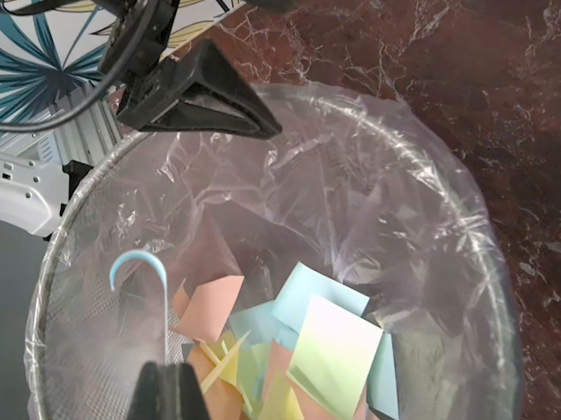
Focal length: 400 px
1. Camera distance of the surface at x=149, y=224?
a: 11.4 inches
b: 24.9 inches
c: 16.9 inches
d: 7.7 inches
a
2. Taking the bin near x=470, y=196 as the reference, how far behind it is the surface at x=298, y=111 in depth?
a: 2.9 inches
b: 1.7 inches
b
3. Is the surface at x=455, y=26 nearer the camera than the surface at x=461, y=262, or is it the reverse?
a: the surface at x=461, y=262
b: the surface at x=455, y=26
a
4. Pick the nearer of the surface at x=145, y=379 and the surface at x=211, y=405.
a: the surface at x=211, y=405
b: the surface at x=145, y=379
b
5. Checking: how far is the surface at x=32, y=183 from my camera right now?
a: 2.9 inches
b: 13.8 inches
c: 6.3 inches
b
